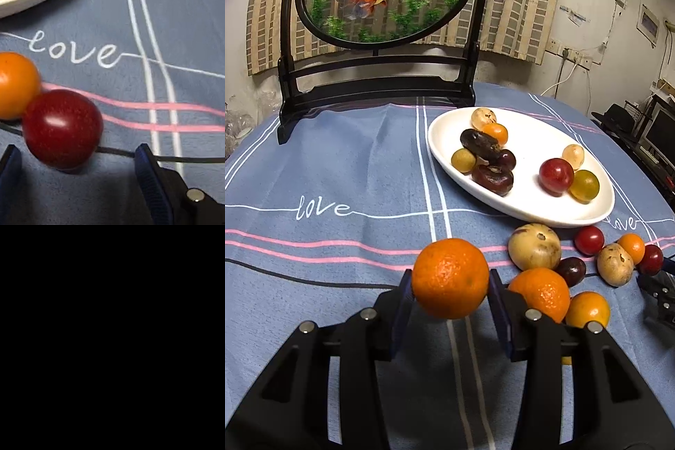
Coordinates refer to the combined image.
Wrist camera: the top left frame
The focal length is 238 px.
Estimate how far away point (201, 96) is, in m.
0.149
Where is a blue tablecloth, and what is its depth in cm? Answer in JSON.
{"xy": [198, 22], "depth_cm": 20.6}
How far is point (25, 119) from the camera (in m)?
0.108
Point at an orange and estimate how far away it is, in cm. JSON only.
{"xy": [7, 85], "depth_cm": 11.5}
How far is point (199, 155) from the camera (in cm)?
12.6
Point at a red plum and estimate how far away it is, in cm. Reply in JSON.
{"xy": [62, 129], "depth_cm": 10.0}
